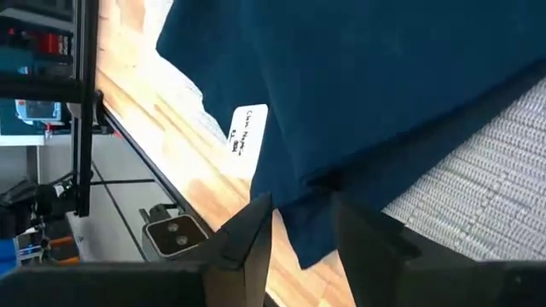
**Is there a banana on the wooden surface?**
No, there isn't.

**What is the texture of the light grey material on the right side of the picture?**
A woven, ribbed texture

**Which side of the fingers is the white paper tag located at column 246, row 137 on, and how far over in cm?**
Left 3.3 centimetres

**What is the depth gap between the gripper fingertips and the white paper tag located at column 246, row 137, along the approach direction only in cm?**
10.9 centimetres

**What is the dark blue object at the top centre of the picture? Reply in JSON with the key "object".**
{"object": "cloth"}

